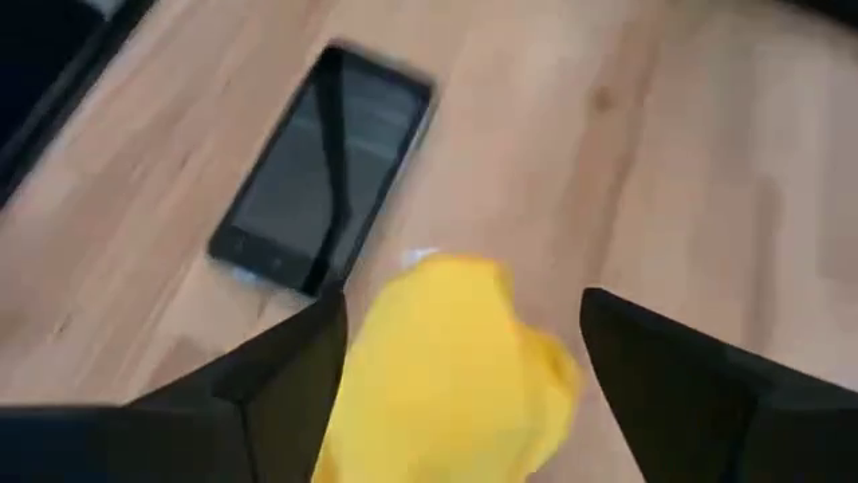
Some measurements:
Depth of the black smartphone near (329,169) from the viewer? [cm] 24.5 centimeters
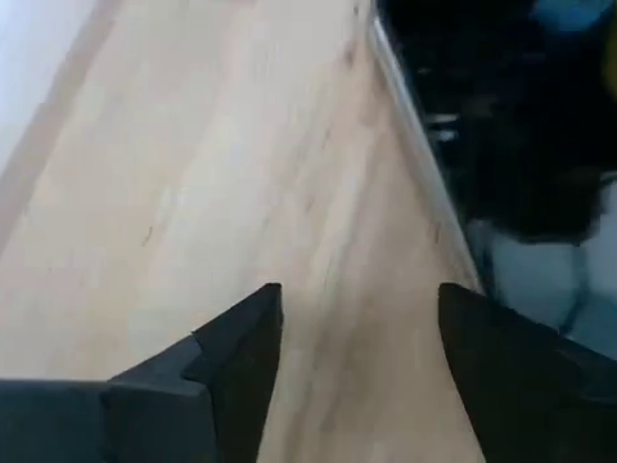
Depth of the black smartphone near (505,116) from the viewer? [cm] 12.1 centimeters
